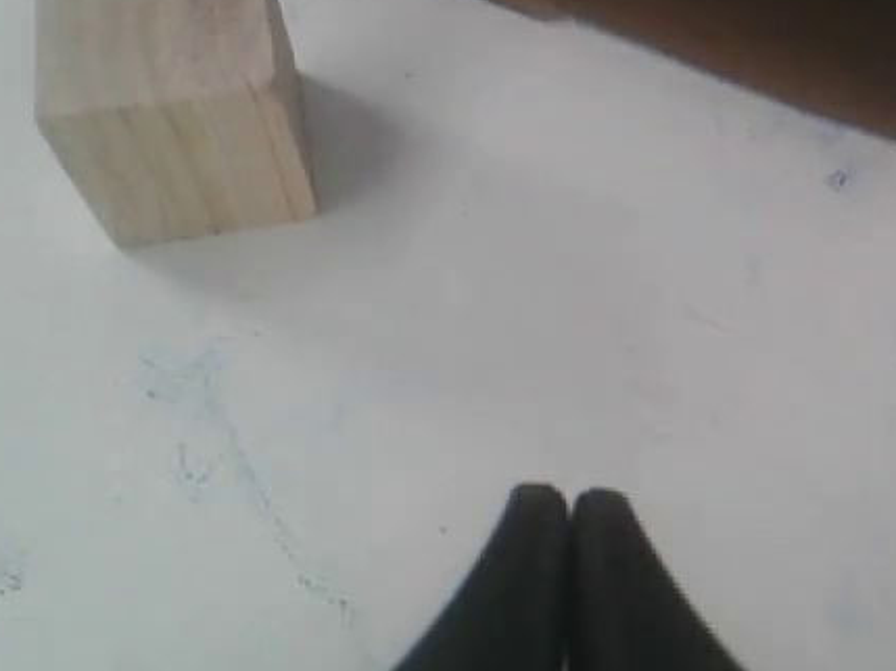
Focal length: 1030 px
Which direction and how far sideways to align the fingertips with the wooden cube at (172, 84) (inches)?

Something like 3.9 in left.

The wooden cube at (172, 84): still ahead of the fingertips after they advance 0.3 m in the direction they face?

No

